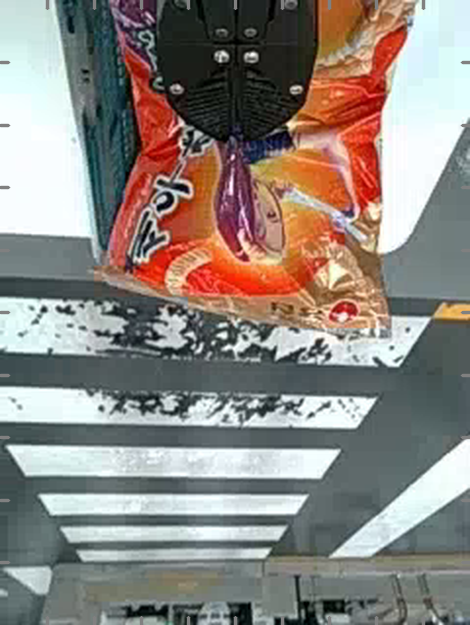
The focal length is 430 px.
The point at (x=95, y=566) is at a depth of 553 cm.
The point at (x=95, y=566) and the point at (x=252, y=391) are 452 cm apart.
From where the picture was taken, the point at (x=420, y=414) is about 270 cm away.
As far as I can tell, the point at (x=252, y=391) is 241 cm from the camera.
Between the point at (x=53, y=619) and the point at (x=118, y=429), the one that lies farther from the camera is the point at (x=53, y=619).
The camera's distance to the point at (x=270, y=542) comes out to 496 cm.
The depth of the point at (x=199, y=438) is 285 cm.
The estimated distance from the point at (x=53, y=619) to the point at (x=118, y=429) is 410 cm.
